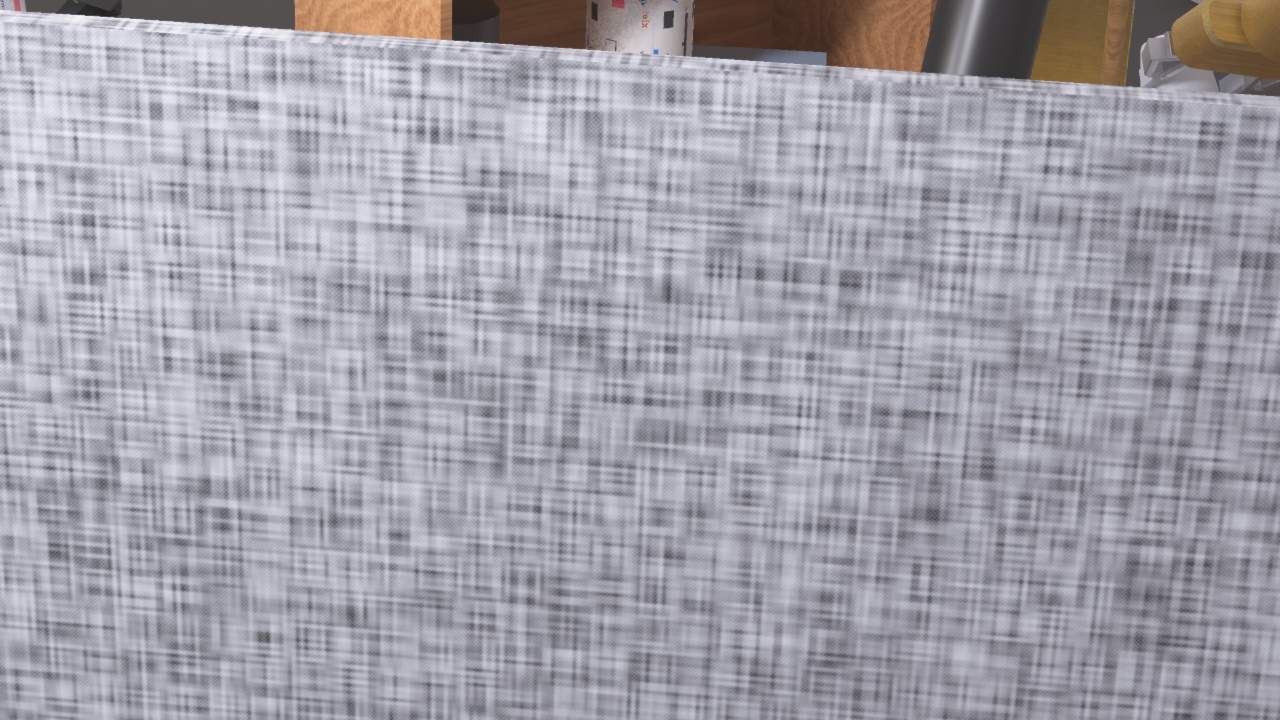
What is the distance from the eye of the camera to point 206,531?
1.712m

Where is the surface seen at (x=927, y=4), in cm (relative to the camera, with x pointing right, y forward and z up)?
(23.7, 232.1, 29.4)

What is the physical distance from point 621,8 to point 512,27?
149 millimetres

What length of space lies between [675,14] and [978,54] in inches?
11.87

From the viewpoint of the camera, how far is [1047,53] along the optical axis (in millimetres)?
4050

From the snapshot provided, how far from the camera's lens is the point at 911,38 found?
2.346 meters

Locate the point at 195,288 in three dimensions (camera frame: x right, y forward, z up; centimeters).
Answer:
(-26.0, 164.4, 4.2)

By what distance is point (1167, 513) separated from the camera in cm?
164.1

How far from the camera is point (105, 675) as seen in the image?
5.784ft

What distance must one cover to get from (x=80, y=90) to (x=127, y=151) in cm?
4.4

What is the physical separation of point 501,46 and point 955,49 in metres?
0.510

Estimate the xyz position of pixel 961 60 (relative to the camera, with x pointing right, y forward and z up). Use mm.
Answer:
(227, 1987, 212)

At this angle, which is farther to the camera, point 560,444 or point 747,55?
point 747,55

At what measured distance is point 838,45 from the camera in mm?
2421

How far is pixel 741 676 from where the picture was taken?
5.632 feet

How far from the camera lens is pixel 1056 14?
4024mm

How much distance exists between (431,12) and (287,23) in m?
3.890

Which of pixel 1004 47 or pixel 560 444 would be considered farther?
pixel 1004 47

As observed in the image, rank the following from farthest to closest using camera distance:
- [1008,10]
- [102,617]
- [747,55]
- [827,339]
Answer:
1. [747,55]
2. [1008,10]
3. [102,617]
4. [827,339]

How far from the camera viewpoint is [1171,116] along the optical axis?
1.541 metres

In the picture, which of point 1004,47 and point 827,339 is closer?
point 827,339

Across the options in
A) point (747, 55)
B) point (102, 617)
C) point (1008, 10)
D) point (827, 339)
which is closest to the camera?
point (827, 339)
